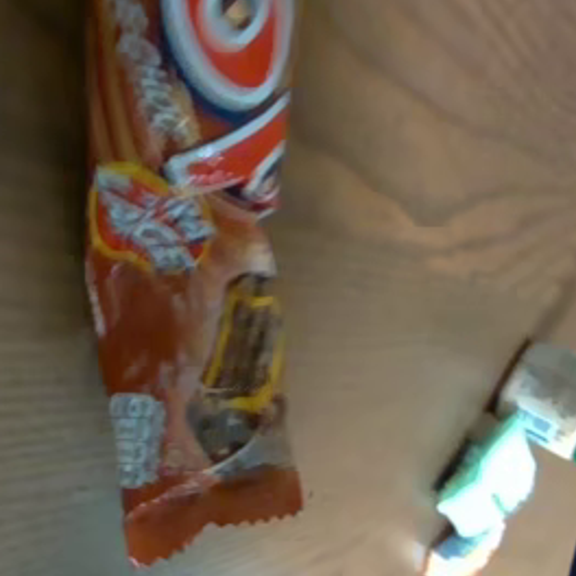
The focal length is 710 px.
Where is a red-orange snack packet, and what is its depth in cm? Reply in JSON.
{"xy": [190, 27], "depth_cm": 10.8}
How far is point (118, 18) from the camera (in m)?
0.109
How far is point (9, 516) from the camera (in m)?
0.169
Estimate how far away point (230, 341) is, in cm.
13.9
